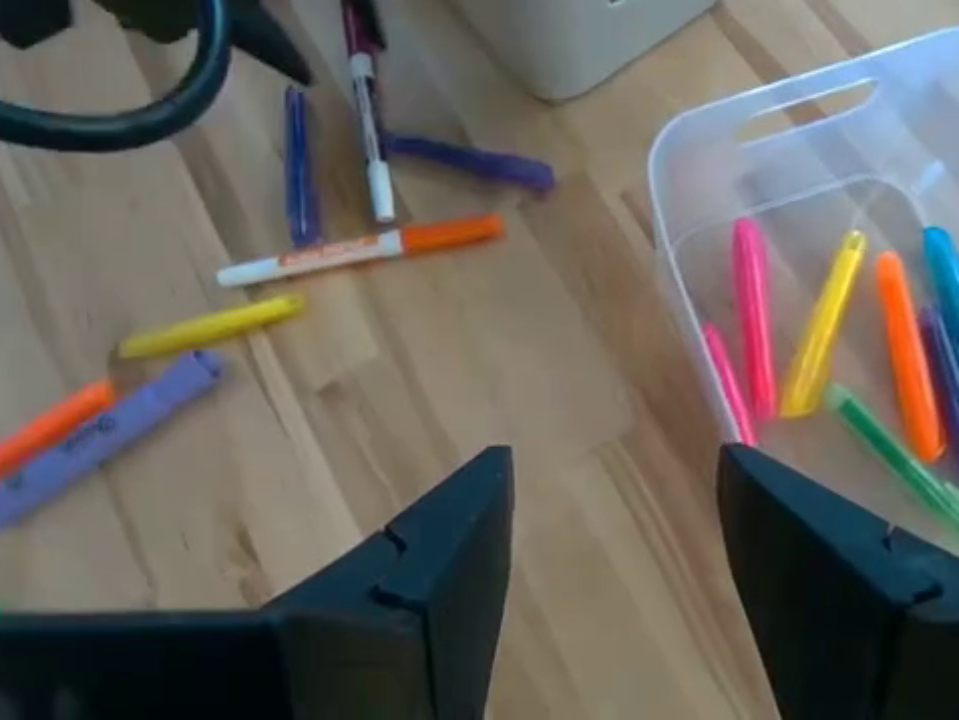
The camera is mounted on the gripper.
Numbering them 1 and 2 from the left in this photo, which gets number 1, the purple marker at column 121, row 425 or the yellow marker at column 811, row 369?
the purple marker
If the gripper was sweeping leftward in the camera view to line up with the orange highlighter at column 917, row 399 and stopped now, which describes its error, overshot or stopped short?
overshot
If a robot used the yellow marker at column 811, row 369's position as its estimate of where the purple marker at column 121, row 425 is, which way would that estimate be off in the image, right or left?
right
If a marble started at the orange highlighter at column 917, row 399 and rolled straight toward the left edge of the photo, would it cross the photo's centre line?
yes
